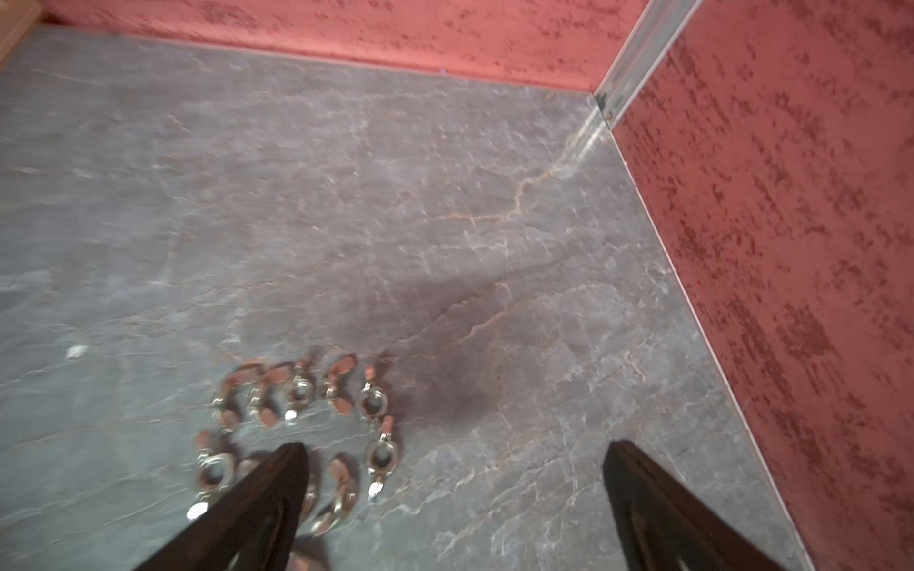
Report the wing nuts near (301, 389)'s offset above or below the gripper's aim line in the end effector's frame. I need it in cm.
5.8 cm down
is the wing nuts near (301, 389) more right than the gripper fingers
nope
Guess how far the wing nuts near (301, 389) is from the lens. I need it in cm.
about 20.0 cm
